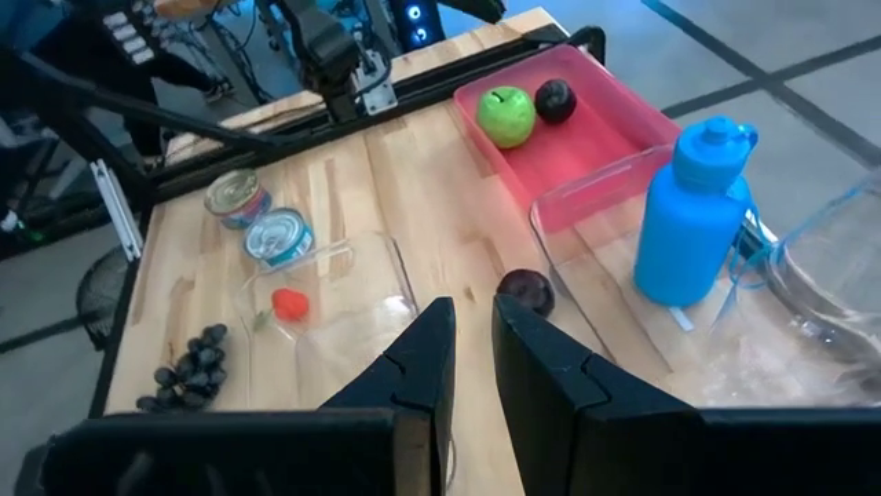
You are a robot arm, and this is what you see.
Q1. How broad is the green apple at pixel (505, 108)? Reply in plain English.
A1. 0.077 m or so.

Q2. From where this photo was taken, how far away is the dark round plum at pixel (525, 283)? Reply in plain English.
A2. I'd say 0.438 m.

